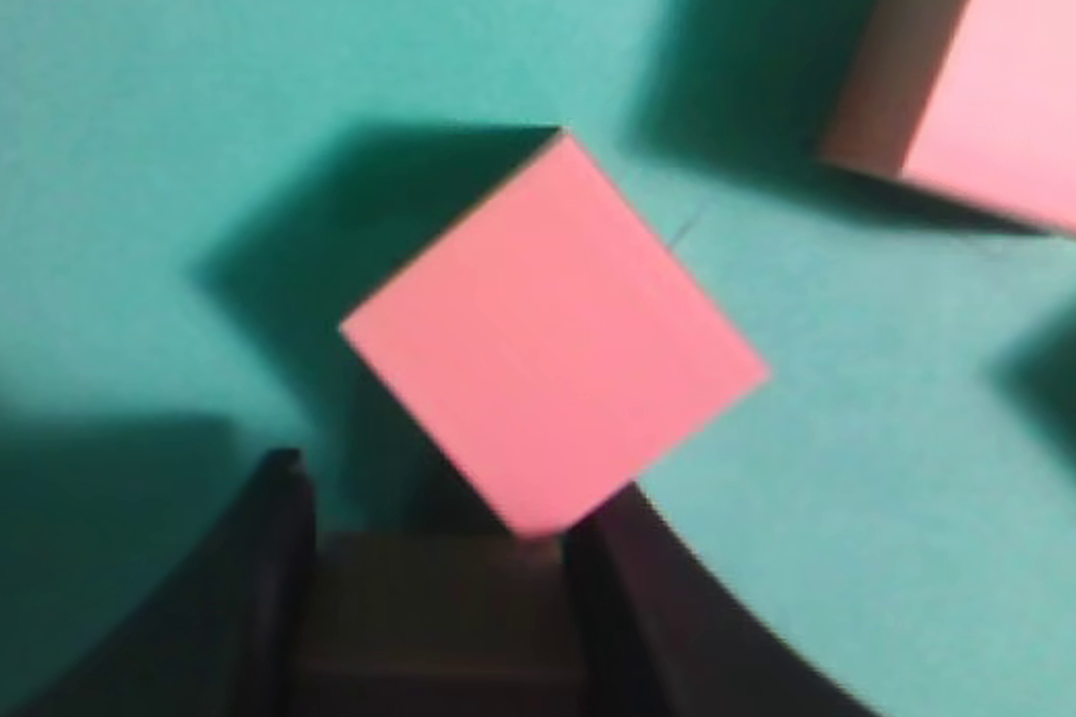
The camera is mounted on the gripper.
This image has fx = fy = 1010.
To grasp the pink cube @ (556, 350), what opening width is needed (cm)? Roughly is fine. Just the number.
3
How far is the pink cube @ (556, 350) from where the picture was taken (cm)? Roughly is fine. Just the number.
10
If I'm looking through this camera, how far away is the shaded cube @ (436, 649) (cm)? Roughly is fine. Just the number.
9
